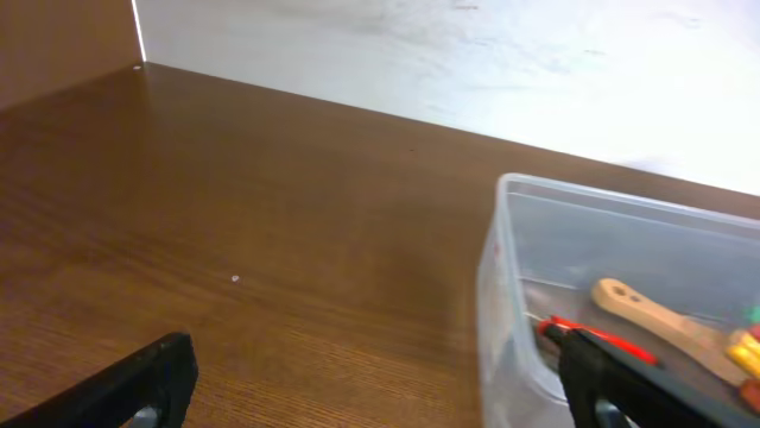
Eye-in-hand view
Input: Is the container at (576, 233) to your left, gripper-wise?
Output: No.
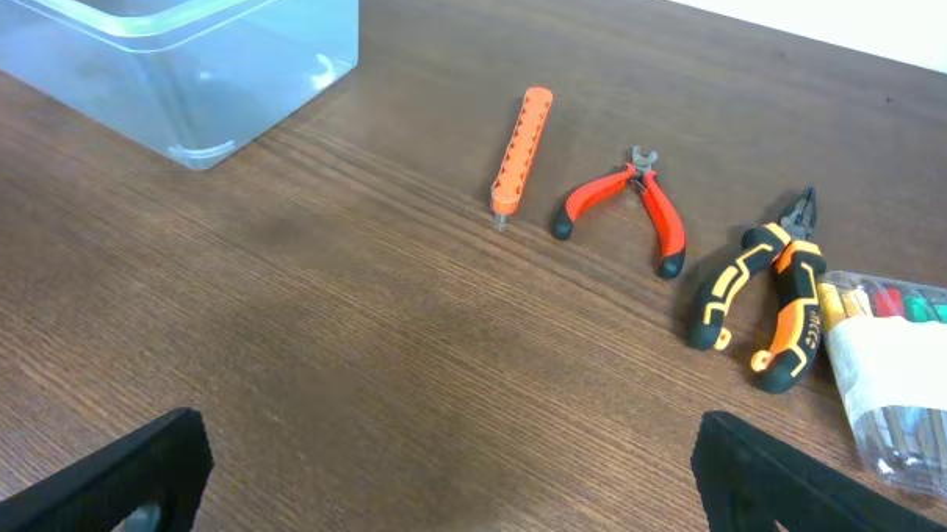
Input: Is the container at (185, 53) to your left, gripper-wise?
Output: Yes.
